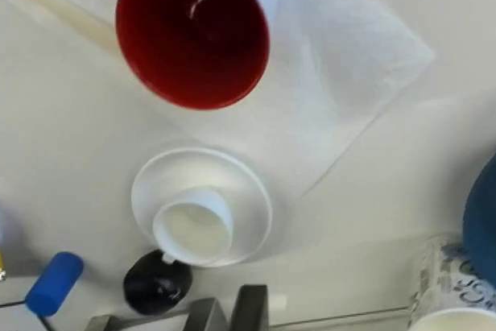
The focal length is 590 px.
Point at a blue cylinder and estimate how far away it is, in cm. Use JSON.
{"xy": [44, 298], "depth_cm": 51.7}
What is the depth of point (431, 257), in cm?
49.9
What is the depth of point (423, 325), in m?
0.441
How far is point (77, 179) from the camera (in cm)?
51.7
